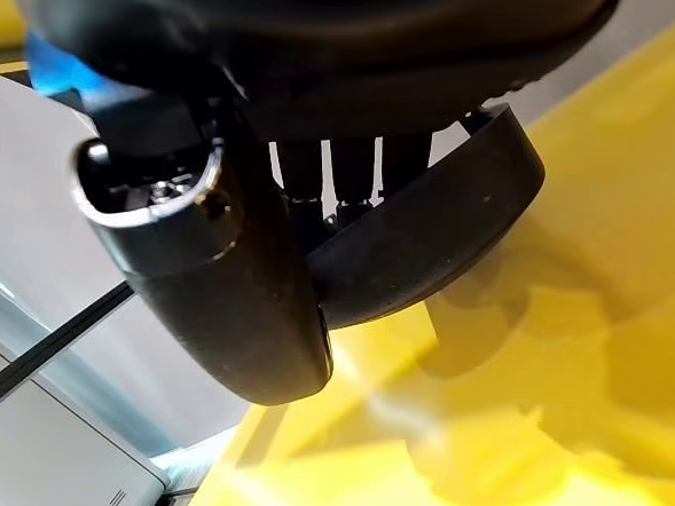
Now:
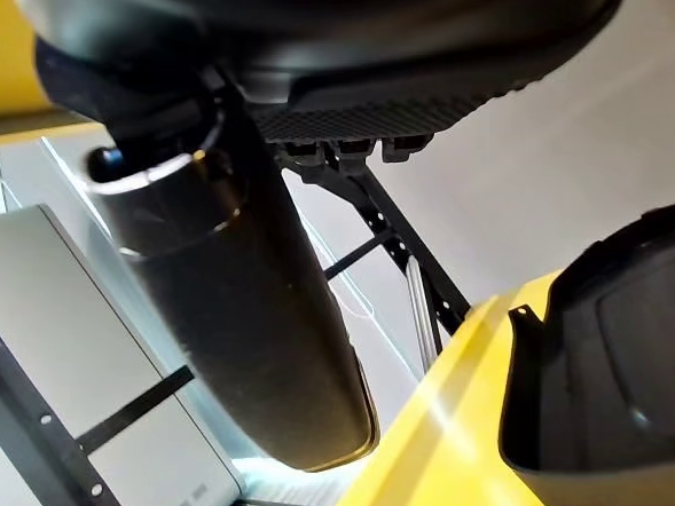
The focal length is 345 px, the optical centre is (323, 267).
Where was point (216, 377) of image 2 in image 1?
on the gripper
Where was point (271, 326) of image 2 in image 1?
on the gripper
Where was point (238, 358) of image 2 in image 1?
on the gripper
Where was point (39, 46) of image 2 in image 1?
on the gripper
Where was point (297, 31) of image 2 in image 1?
on the gripper
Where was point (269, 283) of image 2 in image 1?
on the gripper
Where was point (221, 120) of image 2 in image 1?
on the gripper
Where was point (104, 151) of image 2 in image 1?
on the gripper
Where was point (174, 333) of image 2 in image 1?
on the gripper
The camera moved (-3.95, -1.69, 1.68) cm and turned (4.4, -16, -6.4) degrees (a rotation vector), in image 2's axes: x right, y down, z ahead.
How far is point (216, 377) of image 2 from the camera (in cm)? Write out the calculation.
Same point in image 1: it moves with the camera, so can't triangulate
Depth by eye ≈ 6.6 cm
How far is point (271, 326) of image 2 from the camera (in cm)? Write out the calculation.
Same point in image 1: it moves with the camera, so can't triangulate
Depth by eye ≈ 6.1 cm
